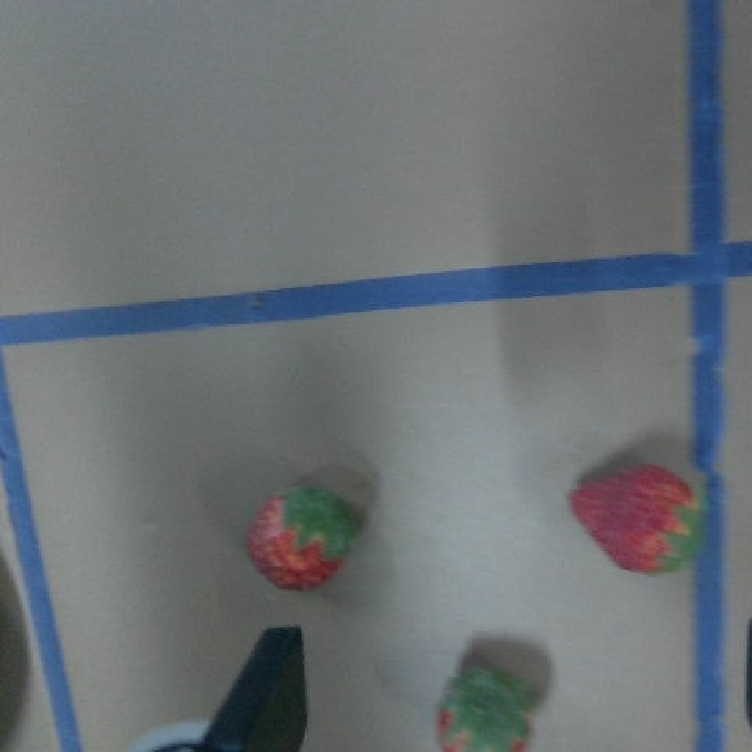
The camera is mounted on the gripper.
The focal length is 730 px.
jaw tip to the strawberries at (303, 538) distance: 8.6cm
